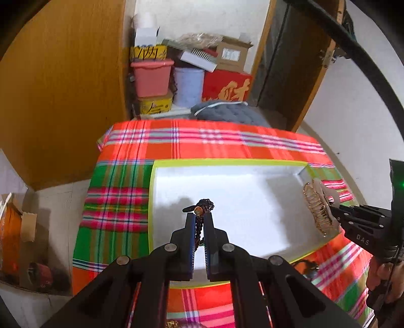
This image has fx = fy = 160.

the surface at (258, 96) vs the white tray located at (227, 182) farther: the surface at (258, 96)
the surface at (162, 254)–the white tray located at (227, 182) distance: 6.8 inches
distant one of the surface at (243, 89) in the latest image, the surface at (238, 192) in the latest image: the surface at (243, 89) in the latest image
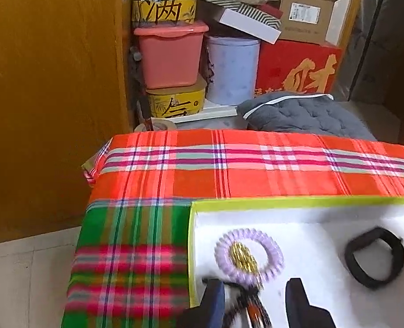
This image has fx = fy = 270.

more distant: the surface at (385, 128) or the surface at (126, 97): the surface at (385, 128)
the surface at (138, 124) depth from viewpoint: 33.8 inches
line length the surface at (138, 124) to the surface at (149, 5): 15.1 inches
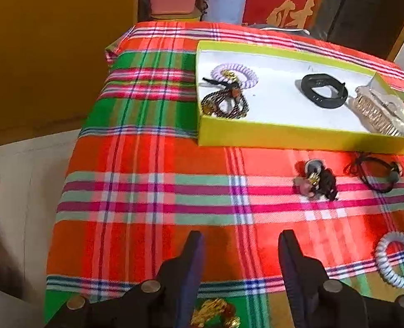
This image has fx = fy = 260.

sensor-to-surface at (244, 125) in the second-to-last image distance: 37.8 inches
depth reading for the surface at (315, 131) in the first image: 58.6 inches
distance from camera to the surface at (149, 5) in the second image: 27.6 inches
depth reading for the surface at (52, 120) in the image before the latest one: 22.8 inches
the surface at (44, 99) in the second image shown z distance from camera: 21.2 inches
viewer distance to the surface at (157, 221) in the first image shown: 6.8 inches
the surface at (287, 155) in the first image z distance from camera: 12.1 inches
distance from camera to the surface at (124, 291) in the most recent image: 5.7 inches
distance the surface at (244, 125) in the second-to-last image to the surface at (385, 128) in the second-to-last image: 47.3 inches
